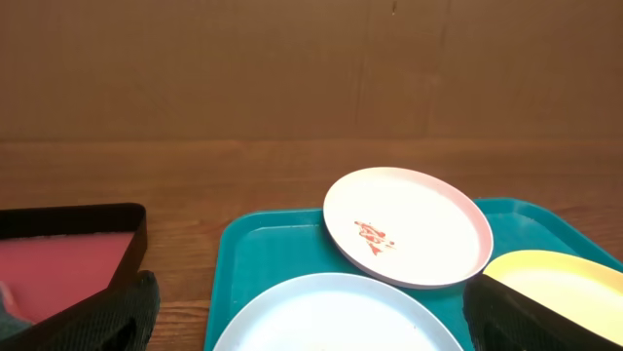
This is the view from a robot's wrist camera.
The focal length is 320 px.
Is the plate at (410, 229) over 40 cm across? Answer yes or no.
no
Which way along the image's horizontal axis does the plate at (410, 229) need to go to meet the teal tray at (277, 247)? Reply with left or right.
left
